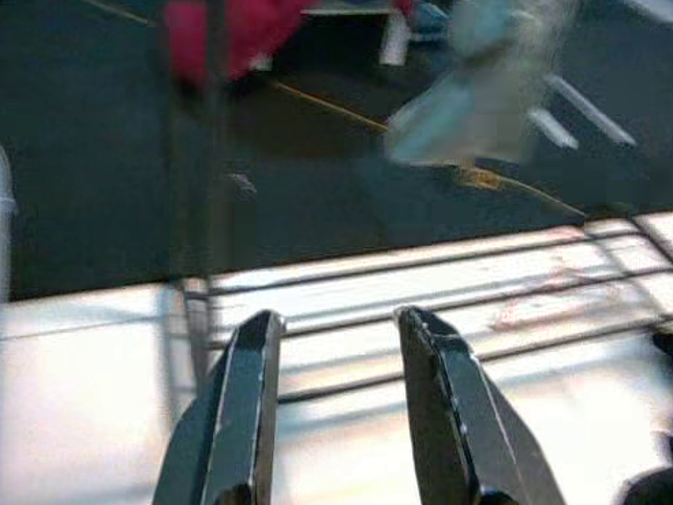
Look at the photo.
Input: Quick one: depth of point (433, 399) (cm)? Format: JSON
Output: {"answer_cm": 8.9}
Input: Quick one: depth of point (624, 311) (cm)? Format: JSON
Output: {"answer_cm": 117.6}
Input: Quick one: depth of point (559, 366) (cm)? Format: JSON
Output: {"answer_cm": 106.2}
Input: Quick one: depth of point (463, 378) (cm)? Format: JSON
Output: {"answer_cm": 8.7}
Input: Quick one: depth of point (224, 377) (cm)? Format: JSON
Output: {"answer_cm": 8.6}
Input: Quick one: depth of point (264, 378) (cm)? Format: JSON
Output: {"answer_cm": 8.6}
